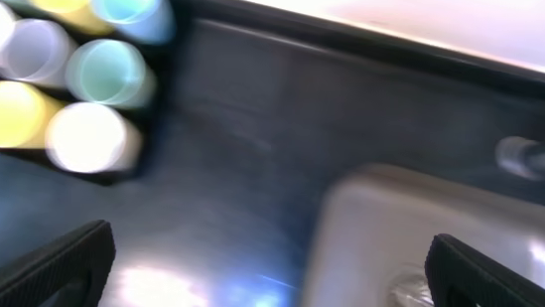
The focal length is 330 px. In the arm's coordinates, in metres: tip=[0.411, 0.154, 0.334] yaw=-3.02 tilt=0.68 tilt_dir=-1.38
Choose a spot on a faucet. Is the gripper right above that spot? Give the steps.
Faucet: at (539, 159)
Spot straight below the gripper: (283, 206)
Gap right in the picture ≈ 0.286 m
Gap up in the picture ≈ 0.061 m
Picture right, in the arm's axes = (cos(yaw), sin(yaw)) = (cos(-3.02), sin(-3.02)) = (-0.993, -0.121)
Picture up, in the arm's axes = (-sin(yaw), cos(yaw)) = (0.121, -0.993)
Move = gap right × picture right + gap up × picture up = 0.286 × (-0.993, -0.121) + 0.061 × (0.121, -0.993) = (-0.277, -0.095) m
New position = tip + move = (0.411, 0.154) + (-0.277, -0.095) = (0.134, 0.059) m
Distance to move = √((-0.277)² + (-0.095)²) = 0.293 m
Lined up (within 0.02 m)? 0.293 ≥ 0.02, so no
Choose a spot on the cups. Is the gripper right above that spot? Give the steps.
Cups: at (48, 60)
Spot straight below the gripper: (283, 206)
Gap right in the picture ≈ -0.277 m
Gap up in the picture ≈ 0.160 m
Picture right, in the arm's axes = (cos(yaw), sin(yaw)) = (cos(-3.02), sin(-3.02)) = (-0.993, -0.121)
Picture up, in the arm's axes = (-sin(yaw), cos(yaw)) = (0.121, -0.993)
Move = gap right × picture right + gap up × picture up = -0.277 × (-0.993, -0.121) + 0.160 × (0.121, -0.993) = (0.294, -0.125) m
New position = tip + move = (0.411, 0.154) + (0.294, -0.125) = (0.705, 0.029) m
Distance to move = √(0.294² + (-0.125)²) = 0.319 m
Lined up (within 0.02 m)? 0.319 ≥ 0.02, so no
